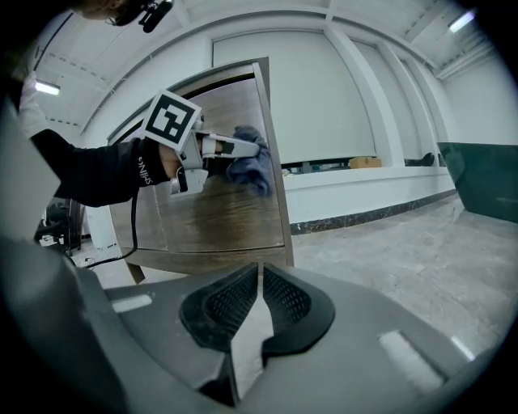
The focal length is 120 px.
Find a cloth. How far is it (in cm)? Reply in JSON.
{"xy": [249, 166], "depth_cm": 21.5}
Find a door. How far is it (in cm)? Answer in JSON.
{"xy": [219, 214], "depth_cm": 29.1}
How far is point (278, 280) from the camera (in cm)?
8.1
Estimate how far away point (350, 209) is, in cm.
79.2
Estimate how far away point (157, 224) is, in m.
0.316
